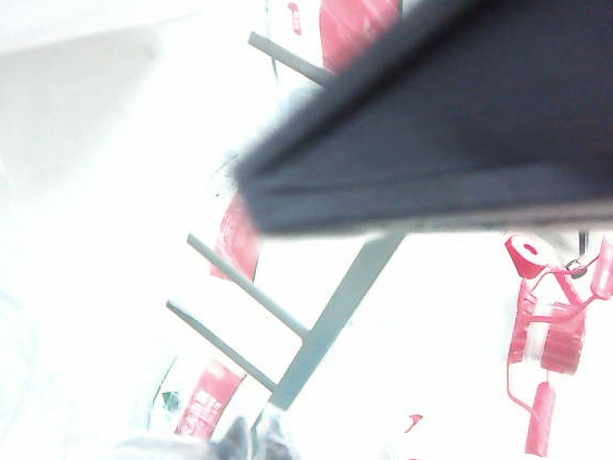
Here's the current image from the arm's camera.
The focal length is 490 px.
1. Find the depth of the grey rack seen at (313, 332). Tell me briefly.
Somewhere near 36.8 cm.
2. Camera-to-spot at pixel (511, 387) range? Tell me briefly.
About 44.6 cm from the camera.
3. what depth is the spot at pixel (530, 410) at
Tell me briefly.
46.8 cm, roughly.
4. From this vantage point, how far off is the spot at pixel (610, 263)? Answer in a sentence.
That's 38.3 cm.
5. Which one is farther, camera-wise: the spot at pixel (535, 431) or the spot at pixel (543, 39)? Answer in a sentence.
The spot at pixel (535, 431) is the farther one.
